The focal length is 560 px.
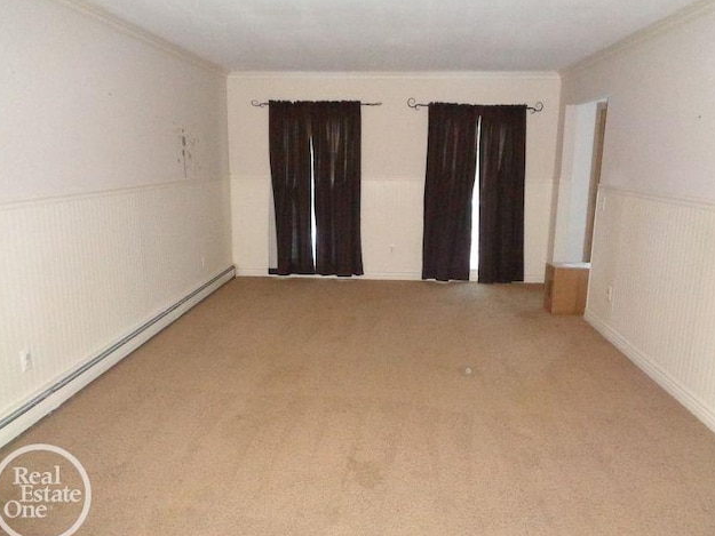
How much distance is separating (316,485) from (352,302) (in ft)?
9.57

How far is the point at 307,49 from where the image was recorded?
14.7 feet

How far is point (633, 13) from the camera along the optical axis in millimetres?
3211

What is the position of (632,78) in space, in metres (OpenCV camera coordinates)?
(1.91, -1.32, 3.92)

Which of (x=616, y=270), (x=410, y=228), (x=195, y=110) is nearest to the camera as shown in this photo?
(x=616, y=270)

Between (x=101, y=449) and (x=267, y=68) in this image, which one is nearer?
(x=101, y=449)

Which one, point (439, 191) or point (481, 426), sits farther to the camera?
point (439, 191)

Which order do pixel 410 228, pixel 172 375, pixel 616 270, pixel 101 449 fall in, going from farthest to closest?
pixel 410 228 > pixel 616 270 > pixel 172 375 > pixel 101 449

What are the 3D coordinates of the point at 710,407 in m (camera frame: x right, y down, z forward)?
(1.81, 0.72, 2.89)

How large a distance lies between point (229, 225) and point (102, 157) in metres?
2.66

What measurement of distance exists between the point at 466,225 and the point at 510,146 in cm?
91

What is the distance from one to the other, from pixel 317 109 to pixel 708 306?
4017 mm

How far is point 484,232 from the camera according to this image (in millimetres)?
5850

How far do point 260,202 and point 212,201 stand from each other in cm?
69

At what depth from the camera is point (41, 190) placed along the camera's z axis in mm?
2872

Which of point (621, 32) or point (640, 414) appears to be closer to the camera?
point (640, 414)

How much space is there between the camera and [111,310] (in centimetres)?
360

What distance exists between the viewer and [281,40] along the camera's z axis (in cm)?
412

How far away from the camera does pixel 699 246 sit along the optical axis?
3071mm

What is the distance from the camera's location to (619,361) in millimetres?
3780

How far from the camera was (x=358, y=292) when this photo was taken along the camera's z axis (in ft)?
18.4

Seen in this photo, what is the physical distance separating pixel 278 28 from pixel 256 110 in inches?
89.2

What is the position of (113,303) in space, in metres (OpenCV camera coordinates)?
(-1.57, 0.23, 3.63)
